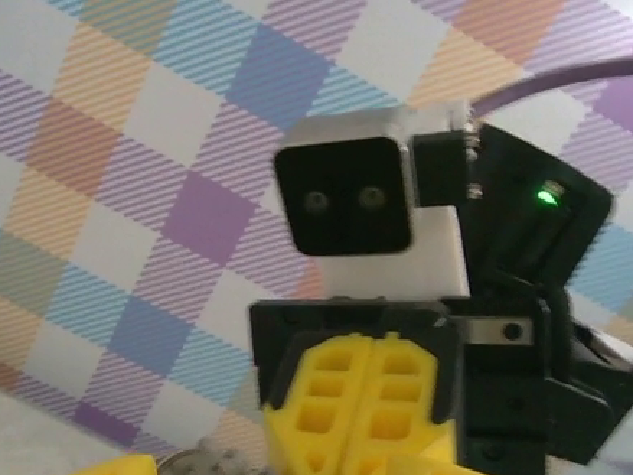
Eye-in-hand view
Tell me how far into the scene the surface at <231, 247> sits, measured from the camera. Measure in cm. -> 67.1 cm.
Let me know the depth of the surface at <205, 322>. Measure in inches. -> 27.4 in.
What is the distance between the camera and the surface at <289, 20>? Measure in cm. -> 60.2 cm.
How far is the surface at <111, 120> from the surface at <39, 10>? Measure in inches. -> 5.3 in.
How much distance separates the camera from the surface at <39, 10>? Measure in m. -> 0.592 m.
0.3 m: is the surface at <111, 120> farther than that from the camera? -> Yes.
